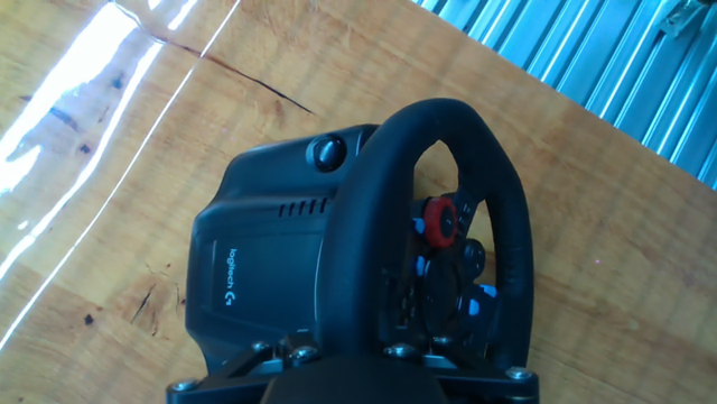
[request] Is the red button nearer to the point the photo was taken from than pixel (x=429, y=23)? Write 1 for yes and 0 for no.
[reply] 1
